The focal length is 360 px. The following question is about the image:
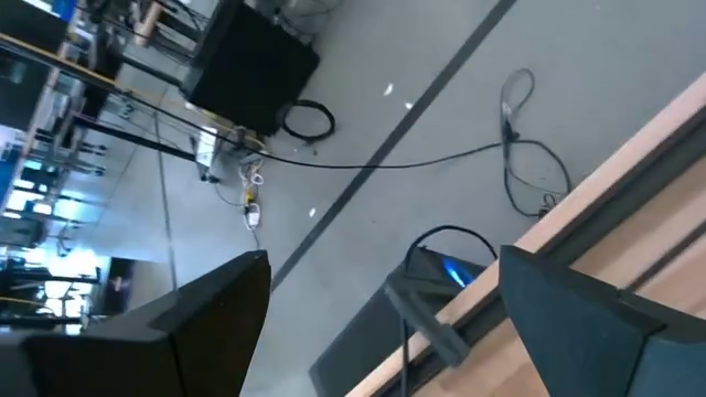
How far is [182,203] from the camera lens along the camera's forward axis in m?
3.081

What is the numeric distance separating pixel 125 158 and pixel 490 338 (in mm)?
5481

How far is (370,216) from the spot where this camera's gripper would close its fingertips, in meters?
1.492

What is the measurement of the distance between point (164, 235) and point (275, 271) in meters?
1.756

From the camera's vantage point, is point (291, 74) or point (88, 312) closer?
point (291, 74)

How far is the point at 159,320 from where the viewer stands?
6.1 centimetres

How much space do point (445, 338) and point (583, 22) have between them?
131.8 cm

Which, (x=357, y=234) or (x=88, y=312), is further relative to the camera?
(x=88, y=312)

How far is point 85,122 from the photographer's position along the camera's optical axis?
2.066 metres

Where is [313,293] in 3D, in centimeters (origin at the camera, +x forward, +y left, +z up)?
(172.3, 20.3, -44.3)

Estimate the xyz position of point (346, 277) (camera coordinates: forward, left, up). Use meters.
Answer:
(1.609, 0.041, -0.339)

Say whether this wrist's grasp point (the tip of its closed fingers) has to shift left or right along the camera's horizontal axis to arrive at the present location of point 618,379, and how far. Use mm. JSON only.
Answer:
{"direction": "right", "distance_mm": 38}

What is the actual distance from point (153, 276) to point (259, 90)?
6.850 ft

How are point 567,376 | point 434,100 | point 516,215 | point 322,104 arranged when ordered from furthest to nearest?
point 322,104, point 434,100, point 516,215, point 567,376

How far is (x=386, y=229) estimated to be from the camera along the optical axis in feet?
4.986

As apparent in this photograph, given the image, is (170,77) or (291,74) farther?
(170,77)

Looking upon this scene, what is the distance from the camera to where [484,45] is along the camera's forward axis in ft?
4.627

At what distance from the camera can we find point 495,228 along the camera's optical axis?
3.958 ft

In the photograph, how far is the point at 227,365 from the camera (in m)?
0.077

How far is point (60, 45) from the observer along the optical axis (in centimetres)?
175.8

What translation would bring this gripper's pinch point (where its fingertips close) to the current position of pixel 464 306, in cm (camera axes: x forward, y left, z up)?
(20.3, -8.5, -7.2)

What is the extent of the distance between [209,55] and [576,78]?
1.657m

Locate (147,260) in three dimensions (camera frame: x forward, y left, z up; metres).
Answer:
(3.346, 1.969, -0.555)

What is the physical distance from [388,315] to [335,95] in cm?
169.9

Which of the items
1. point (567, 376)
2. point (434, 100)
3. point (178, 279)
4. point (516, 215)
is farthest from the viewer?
point (178, 279)

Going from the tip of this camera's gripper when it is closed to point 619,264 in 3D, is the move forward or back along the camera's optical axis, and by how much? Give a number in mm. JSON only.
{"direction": "forward", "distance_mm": 146}

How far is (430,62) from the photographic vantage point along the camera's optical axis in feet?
5.167
